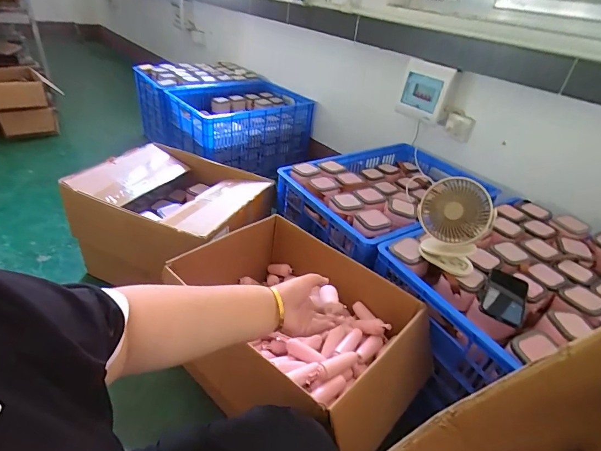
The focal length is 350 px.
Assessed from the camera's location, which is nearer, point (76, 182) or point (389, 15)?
point (76, 182)

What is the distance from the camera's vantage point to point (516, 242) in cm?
92.1

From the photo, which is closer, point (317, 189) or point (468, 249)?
point (468, 249)

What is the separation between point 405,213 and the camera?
0.984 meters

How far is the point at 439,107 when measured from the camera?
129.3cm

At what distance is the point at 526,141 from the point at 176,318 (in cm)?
121.9

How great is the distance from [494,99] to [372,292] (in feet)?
2.511

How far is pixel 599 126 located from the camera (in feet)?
3.439

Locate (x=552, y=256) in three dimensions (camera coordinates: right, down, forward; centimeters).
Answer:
(62.6, 7.7, 87.8)

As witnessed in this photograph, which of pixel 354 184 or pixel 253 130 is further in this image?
pixel 253 130

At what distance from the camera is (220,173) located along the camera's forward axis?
1154mm

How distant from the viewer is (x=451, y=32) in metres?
1.122

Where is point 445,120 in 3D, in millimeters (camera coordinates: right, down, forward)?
(530, -384, 1292)

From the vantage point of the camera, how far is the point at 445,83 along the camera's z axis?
1224 mm

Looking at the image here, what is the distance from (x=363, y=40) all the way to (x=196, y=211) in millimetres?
924

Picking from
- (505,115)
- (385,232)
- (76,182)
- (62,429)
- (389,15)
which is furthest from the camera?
(389,15)

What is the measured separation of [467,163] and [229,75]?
1.140 metres

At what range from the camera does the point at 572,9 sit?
3.390 ft

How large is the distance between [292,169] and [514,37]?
789 millimetres

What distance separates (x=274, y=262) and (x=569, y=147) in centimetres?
100.2

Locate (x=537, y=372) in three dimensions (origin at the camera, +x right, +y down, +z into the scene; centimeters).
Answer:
(27.6, 17.2, 41.3)

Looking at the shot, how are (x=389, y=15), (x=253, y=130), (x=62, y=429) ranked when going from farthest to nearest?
(x=253, y=130) → (x=389, y=15) → (x=62, y=429)

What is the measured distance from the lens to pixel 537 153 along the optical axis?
46.38 inches
